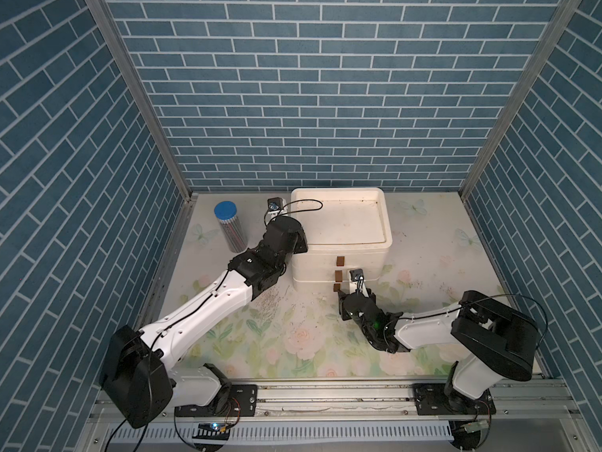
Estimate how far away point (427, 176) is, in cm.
122.2
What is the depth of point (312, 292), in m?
0.945
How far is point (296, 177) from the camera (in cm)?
122.1
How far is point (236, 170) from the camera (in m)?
1.190
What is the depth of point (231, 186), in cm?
126.9
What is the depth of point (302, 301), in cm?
92.8
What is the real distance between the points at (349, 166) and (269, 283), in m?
0.722
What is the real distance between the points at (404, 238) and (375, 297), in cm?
35.7
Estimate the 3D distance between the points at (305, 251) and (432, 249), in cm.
58.5
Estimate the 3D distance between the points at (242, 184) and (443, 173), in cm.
84.2
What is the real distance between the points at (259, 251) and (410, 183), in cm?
86.2
